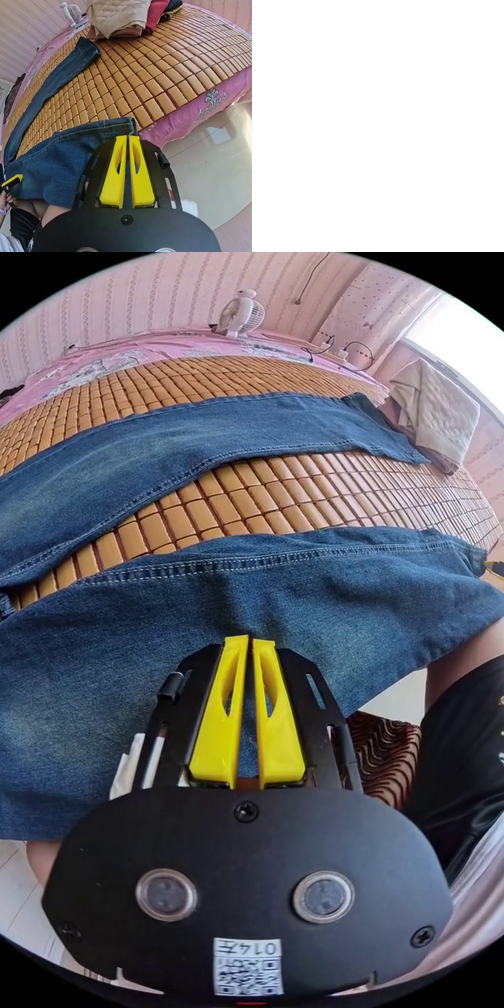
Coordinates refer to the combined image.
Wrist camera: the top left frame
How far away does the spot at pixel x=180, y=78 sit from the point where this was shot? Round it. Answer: Estimated at 15 centimeters.
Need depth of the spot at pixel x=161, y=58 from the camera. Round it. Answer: The camera is 18 centimeters from the spot at pixel x=161, y=58.
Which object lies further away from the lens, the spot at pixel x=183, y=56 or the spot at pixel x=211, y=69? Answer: The spot at pixel x=183, y=56, it's more distant.
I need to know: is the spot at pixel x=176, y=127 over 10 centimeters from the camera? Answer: Yep.
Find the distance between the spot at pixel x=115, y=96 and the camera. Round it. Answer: Somewhere near 19 centimeters.
